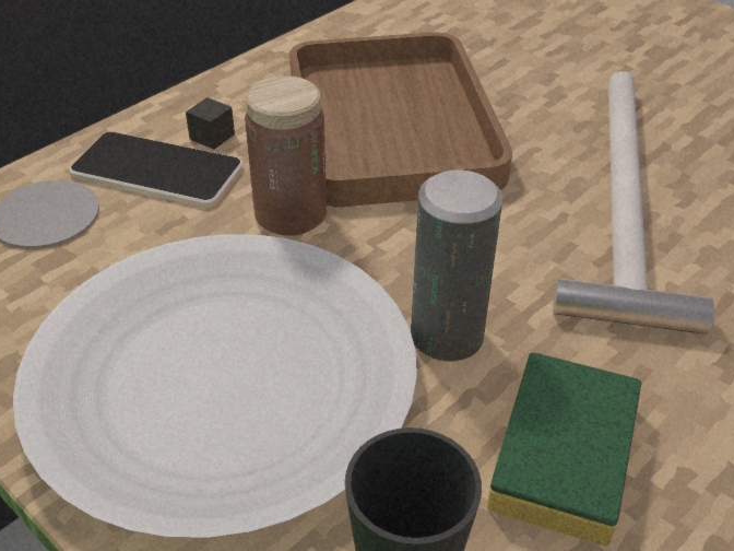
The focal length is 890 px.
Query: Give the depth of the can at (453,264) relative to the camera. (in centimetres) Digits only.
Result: 56.8
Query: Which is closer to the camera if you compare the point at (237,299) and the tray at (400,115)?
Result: point at (237,299)
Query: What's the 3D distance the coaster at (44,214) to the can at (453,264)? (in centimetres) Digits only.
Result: 37.6
